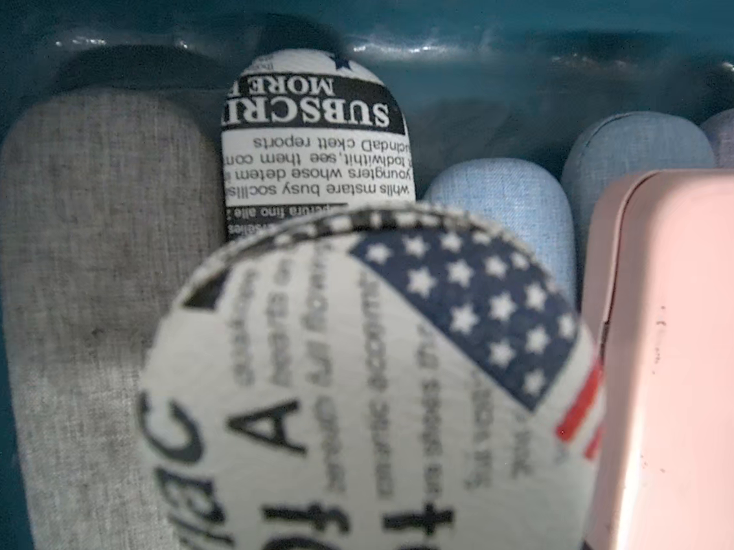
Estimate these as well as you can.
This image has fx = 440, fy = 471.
<question>Report the depth value at the grey felt case @ (95, 334).</question>
<answer>The camera sees the grey felt case @ (95, 334) at a depth of 4.8 inches.</answer>
<question>Range to the spot at (388, 83)?</question>
<answer>From the viewpoint of this photo, the spot at (388, 83) is 6.4 inches away.</answer>
<question>Along the viewing direction, how far away is the spot at (701, 389)?</question>
<answer>In this image, the depth of the spot at (701, 389) is roughly 4.9 inches.</answer>
